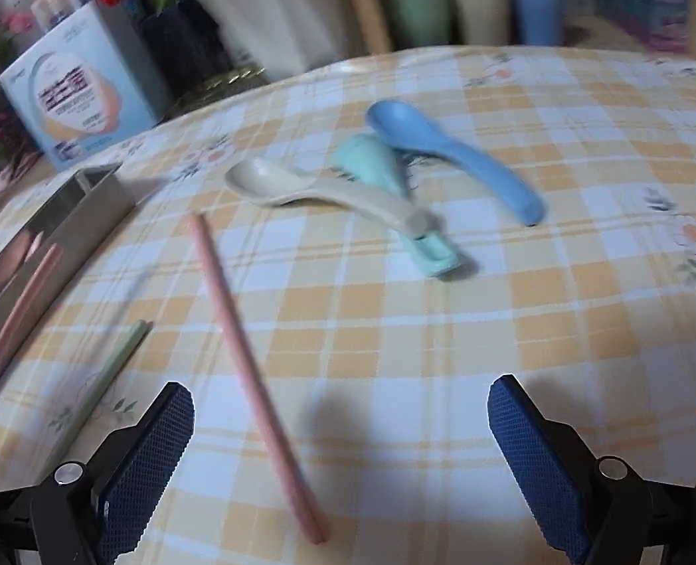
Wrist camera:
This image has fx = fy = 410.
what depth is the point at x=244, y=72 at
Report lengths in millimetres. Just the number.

601

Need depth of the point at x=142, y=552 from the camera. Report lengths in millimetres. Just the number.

124

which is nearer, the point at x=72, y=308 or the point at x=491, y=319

point at x=491, y=319

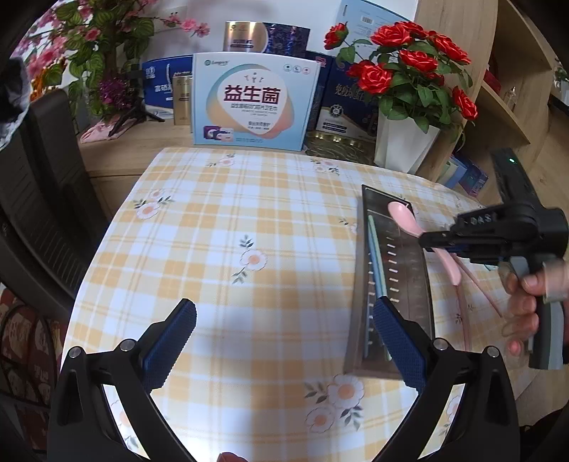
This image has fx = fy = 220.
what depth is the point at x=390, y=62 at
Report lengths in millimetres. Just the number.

289

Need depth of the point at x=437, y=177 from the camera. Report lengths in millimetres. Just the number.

472

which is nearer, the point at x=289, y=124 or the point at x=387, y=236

point at x=387, y=236

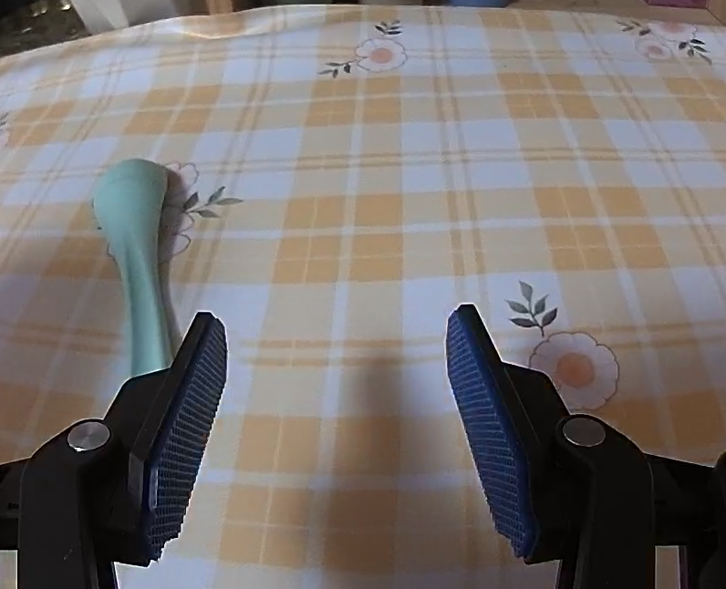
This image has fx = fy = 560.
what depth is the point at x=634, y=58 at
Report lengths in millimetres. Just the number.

302

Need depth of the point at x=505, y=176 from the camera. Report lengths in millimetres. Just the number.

239

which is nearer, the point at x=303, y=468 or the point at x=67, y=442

point at x=67, y=442

